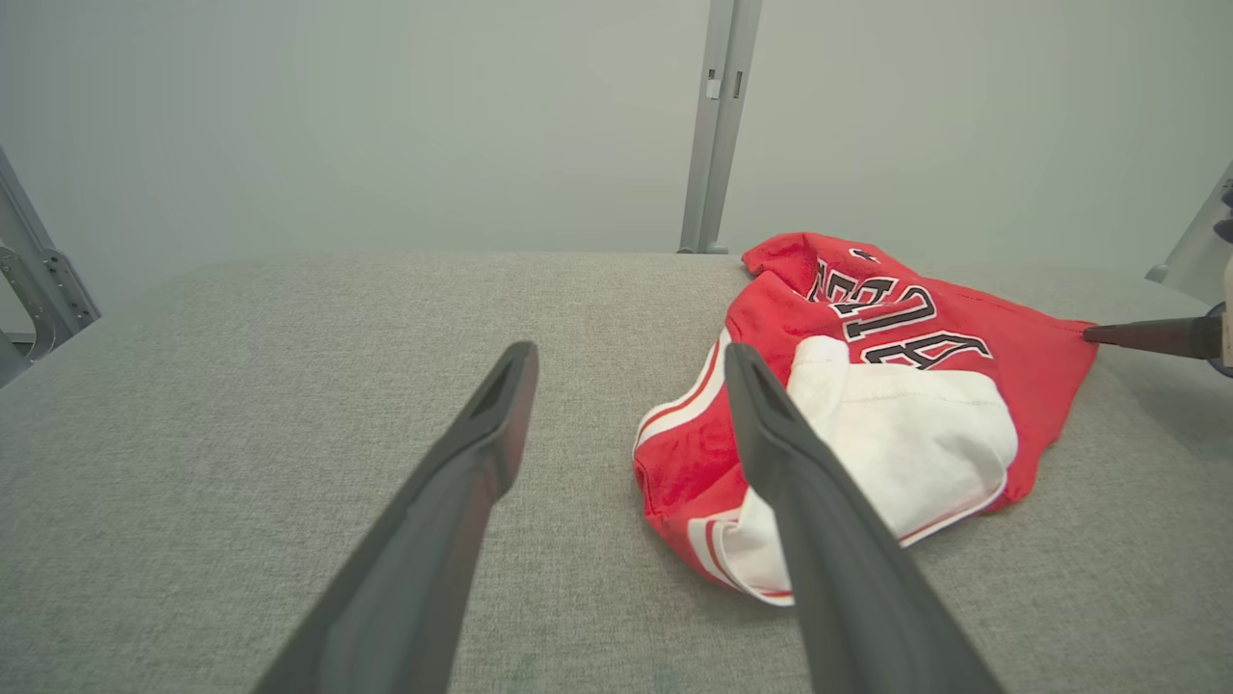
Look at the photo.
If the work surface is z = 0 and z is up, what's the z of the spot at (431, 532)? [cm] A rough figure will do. It's 13 cm up.
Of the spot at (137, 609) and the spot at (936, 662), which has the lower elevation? The spot at (137, 609) is lower.
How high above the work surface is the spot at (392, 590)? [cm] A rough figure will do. Its height is 13 cm.
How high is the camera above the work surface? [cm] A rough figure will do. It's 19 cm up.
